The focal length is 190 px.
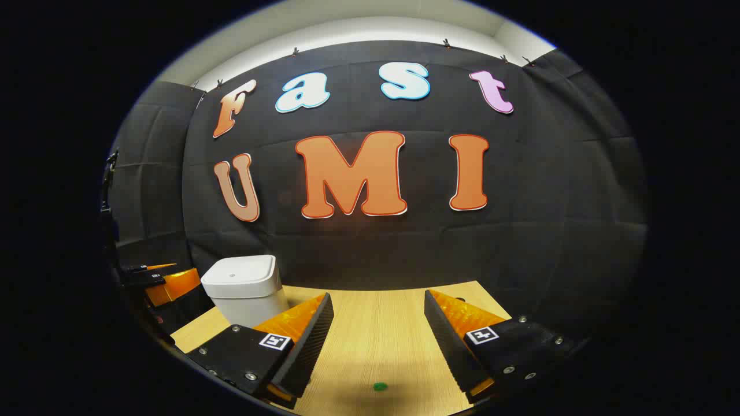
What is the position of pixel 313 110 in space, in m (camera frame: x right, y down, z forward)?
(-0.215, -0.439, 0.577)

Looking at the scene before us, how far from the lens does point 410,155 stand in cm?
60.3

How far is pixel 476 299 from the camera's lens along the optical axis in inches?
21.47

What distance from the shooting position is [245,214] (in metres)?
0.639

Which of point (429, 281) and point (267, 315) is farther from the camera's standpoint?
point (429, 281)

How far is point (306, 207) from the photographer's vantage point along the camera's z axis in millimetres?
658

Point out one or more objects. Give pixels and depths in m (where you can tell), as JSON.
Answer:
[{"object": "bin", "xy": [245, 288], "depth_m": 0.352}, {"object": "wooden desktop", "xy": [381, 330], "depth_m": 0.457}, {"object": "small green crumpled paper", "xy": [380, 386]}]

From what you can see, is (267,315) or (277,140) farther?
(277,140)

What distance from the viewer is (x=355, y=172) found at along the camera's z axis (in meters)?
0.623

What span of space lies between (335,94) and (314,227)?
0.588 metres

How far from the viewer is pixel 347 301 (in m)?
0.641

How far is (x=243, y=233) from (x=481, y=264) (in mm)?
1018

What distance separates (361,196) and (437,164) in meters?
0.300

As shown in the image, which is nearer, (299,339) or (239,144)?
(299,339)

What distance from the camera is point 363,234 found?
67.0 cm

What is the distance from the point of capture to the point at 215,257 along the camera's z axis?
0.605 metres

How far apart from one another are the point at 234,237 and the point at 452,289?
0.950 metres

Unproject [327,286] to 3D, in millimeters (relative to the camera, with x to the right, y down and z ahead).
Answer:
(-184, 356, 728)
